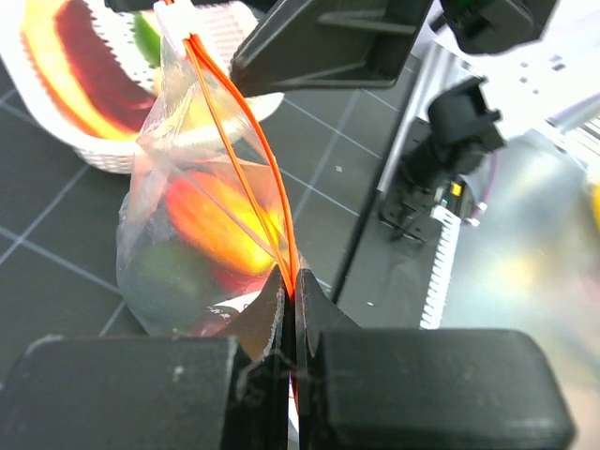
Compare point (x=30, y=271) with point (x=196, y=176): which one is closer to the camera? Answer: Point (x=196, y=176).
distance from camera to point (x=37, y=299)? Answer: 317 millimeters.
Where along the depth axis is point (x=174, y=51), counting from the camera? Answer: 103 millimeters.
